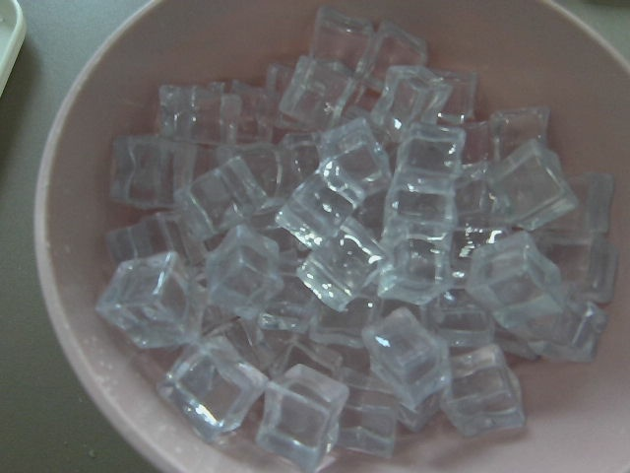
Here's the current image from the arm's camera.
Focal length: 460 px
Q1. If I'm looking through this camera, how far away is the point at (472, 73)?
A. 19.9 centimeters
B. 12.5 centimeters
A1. A.

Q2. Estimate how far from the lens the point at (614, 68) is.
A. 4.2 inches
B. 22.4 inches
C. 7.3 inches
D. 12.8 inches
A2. C.

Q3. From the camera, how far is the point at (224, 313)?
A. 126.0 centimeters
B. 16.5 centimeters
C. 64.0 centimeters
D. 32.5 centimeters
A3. B.

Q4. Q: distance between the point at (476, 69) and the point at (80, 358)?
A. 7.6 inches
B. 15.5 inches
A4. A.

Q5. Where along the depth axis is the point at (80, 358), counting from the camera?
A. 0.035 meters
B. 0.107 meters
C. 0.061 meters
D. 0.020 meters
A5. B.

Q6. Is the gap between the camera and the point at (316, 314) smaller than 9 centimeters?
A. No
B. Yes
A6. A.

